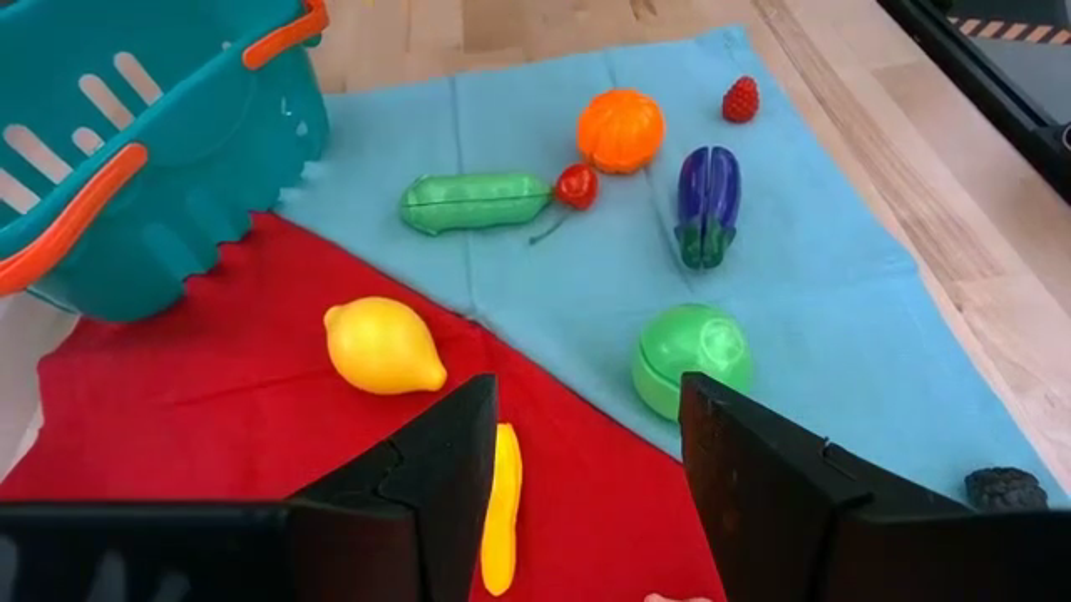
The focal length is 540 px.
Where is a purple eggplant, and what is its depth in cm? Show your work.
Location: (707, 184)
Edge pixels: (676, 205), (738, 210)
Apparent span = √((738 - 676)² + (210 - 205)²) = 62 px
Real span ≈ 3.1 cm
Depth = focal length × real span / apparent span = 540 × 3.1 / 62 = 27.0 cm
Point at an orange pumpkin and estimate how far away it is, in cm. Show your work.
Location: (620, 129)
Edge pixels: (578, 131), (665, 131)
Apparent span = 665 - 578 = 87 px
Real span ≈ 5.1 cm
Depth = focal length × real span / apparent span = 540 × 5.1 / 87 = 31.7 cm
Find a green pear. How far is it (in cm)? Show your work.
Location: (693, 355)
Edge pixels: (633, 382), (743, 336)
Apparent span = √((743 - 633)² + (382 - 336)²) = 119 px
Real span ≈ 4.7 cm
Depth = focal length × real span / apparent span = 540 × 4.7 / 119 = 21.3 cm
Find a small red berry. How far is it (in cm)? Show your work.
Location: (742, 101)
Edge pixels: (741, 77), (741, 122)
Apparent span = 122 - 77 = 45 px
Real span ≈ 2.7 cm
Depth = focal length × real span / apparent span = 540 × 2.7 / 45 = 32.4 cm
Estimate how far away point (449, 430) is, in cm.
7.8
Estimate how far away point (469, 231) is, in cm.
31.2
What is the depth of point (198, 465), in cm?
24.3
